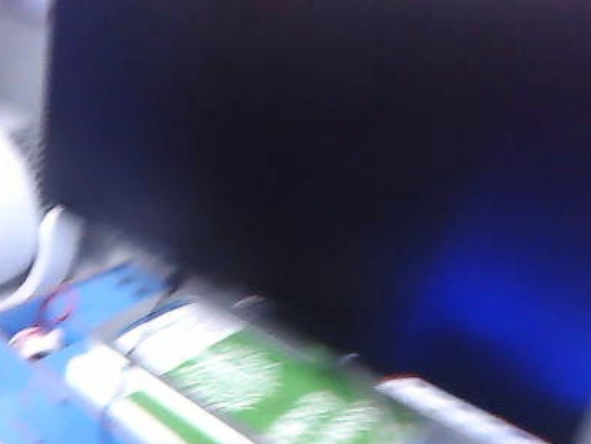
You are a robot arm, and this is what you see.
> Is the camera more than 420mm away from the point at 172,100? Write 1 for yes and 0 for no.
1
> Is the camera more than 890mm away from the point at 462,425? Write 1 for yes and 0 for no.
0
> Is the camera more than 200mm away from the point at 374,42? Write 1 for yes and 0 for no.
1
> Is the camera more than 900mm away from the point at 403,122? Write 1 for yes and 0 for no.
0
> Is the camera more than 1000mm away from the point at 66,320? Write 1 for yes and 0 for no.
0
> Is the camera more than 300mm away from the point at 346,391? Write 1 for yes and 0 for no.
1
